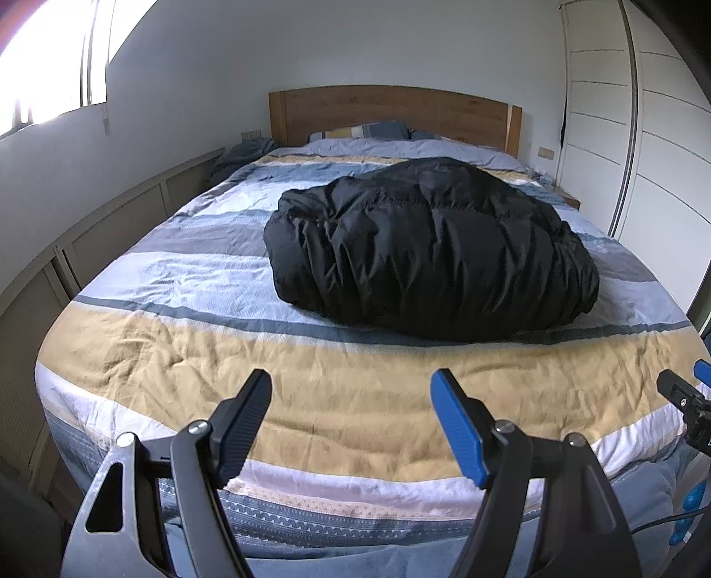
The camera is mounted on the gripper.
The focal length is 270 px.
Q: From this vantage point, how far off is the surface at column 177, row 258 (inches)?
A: 20.3 inches.
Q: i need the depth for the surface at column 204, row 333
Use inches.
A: 13.8 inches.
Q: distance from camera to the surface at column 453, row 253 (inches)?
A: 12.2 inches.
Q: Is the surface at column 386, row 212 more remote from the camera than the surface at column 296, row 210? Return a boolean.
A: False
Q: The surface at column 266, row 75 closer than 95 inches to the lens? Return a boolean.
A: True
